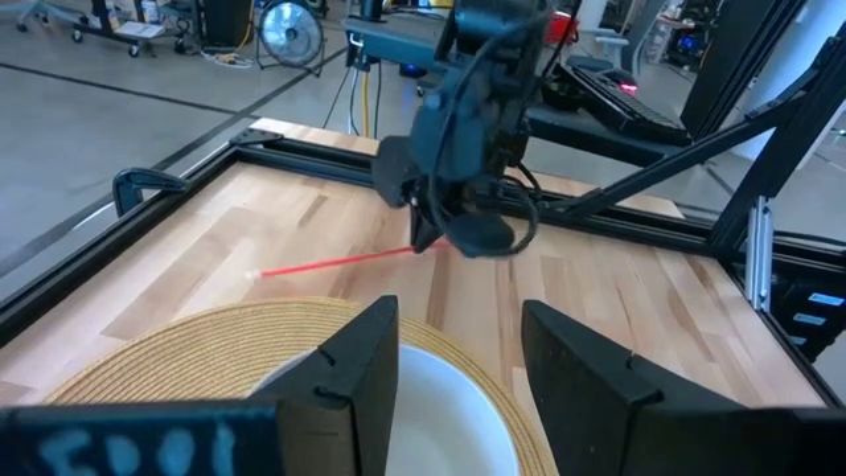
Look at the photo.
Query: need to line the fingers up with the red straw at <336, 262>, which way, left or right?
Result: left
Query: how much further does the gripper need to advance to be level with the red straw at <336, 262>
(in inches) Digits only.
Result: 13.4
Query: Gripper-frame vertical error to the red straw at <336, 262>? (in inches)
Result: down by 5.0
